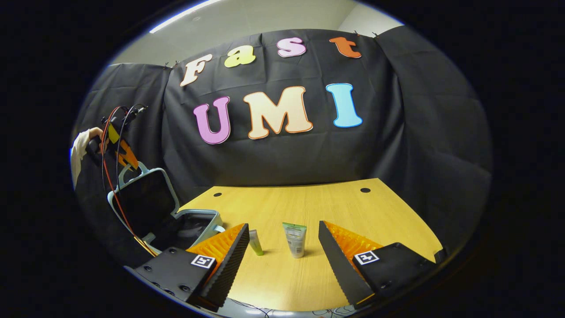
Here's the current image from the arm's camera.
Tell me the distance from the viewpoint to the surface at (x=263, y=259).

about 0.322 m

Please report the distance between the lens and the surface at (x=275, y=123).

about 0.767 m

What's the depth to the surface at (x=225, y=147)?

about 0.836 m

